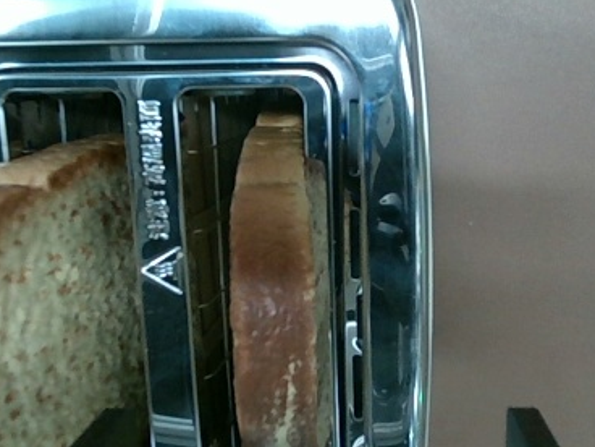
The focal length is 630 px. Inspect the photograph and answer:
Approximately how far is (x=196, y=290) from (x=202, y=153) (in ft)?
0.137

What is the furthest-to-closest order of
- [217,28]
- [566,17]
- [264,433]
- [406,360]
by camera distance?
1. [566,17]
2. [406,360]
3. [217,28]
4. [264,433]

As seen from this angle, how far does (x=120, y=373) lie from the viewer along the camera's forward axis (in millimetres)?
212

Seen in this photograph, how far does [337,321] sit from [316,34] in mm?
82

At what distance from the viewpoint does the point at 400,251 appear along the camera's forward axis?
0.180 metres

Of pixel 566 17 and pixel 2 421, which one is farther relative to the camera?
pixel 566 17

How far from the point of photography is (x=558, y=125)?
1.090 ft

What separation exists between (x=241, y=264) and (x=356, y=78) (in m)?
0.062

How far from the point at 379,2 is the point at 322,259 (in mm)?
70

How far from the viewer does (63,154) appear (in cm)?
19.0

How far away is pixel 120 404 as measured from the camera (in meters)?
0.213

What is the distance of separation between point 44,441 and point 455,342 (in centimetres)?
25.2

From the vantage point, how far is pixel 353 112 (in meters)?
0.171

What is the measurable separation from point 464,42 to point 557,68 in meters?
0.052

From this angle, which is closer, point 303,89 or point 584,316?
point 303,89

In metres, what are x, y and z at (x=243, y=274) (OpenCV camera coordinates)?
(-0.012, 0.011, 0.141)

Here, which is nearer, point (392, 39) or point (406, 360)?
point (392, 39)

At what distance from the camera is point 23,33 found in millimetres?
179

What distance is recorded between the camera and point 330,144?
175 mm

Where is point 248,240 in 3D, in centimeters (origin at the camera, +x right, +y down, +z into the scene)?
(-1.1, 0.4, 14.3)

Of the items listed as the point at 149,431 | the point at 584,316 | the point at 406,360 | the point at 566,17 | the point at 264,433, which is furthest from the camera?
the point at 584,316

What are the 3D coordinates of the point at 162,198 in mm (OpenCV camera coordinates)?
(-39, -8, 187)

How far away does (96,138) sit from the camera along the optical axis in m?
0.206
